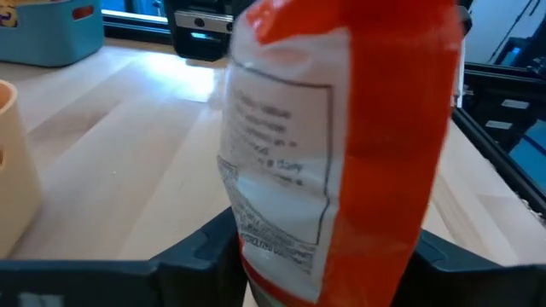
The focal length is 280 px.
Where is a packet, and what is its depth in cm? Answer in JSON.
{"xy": [339, 77], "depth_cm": 4.5}
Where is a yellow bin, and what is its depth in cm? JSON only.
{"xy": [20, 182], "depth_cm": 15.5}
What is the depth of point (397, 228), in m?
0.06
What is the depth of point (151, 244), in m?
0.18
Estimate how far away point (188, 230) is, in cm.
19.0
